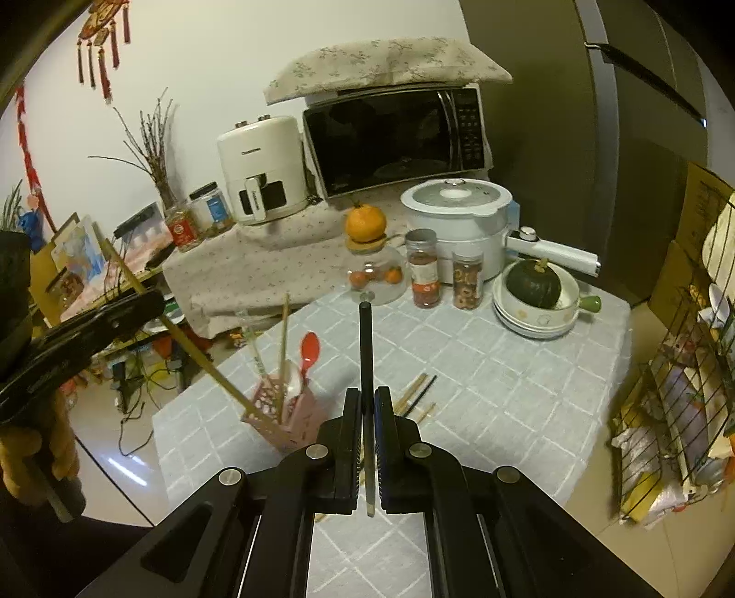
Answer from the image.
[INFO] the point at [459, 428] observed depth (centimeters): 35.5
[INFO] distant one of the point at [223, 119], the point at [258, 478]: point at [223, 119]
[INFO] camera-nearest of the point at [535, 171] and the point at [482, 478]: point at [482, 478]
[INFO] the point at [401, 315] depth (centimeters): 54.7
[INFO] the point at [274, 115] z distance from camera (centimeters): 72.1
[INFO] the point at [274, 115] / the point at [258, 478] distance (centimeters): 102.9
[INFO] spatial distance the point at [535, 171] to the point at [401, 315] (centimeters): 63.4
